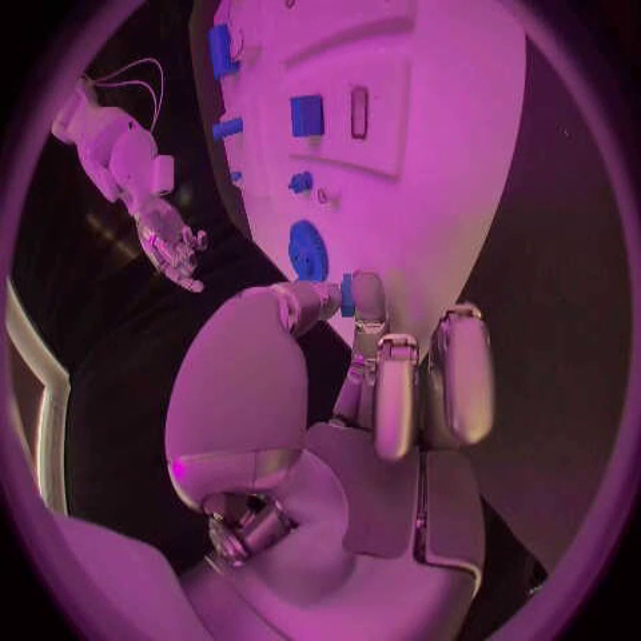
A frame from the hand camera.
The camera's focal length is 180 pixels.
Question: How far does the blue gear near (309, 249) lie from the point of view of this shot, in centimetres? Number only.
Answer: 18

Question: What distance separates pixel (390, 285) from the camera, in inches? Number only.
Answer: 5

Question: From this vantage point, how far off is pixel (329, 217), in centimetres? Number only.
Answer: 15

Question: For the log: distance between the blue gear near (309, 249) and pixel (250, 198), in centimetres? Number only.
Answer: 19

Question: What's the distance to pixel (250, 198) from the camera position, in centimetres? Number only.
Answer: 28

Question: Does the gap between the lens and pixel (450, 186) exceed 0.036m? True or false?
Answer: true

